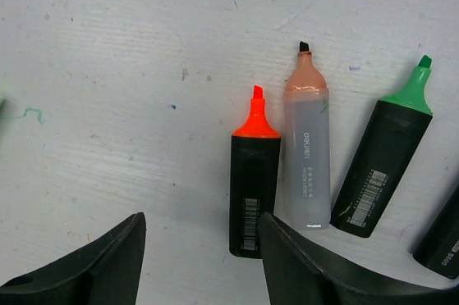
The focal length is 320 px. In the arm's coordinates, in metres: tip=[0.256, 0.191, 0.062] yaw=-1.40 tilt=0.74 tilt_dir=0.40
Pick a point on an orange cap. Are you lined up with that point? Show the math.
Orange cap: at (257, 127)
Where the gripper would land if lowered straight down: (219, 183)
Gap right in the picture ≈ 0.023 m
Gap up in the picture ≈ 0.035 m
Picture right, in the arm's axes = (cos(yaw), sin(yaw)) = (cos(-1.40), sin(-1.40)) = (0.170, -0.985)
Picture up, in the arm's axes = (-sin(yaw), cos(yaw)) = (0.985, 0.170)
Move = gap right × picture right + gap up × picture up = 0.023 × (0.170, -0.985) + 0.035 × (0.985, 0.170) = (0.038, -0.017) m
Goal = tip + move = (0.256, 0.191) + (0.038, -0.017) = (0.294, 0.174) m
Distance to move = √(0.038² + (-0.017)²) = 0.042 m
Lined up (within 0.02 m)? 0.042 ≥ 0.02, so no
